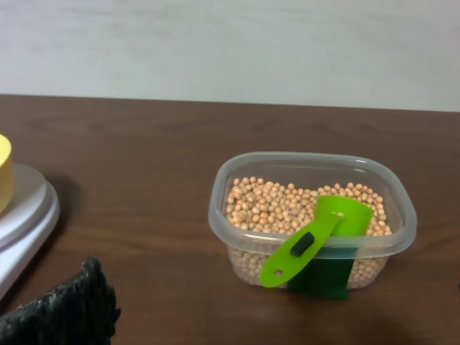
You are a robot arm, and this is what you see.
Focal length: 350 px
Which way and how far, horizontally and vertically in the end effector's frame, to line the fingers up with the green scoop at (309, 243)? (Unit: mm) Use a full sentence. To center the green scoop at (309, 243) on the tool axis, the gripper moves 22 millimeters right and 71 millimeters down.
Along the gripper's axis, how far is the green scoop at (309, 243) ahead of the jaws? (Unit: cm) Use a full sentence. Measured along the approach axis, the fingertips are short of the green scoop at (309, 243) by 11.2 centimeters.
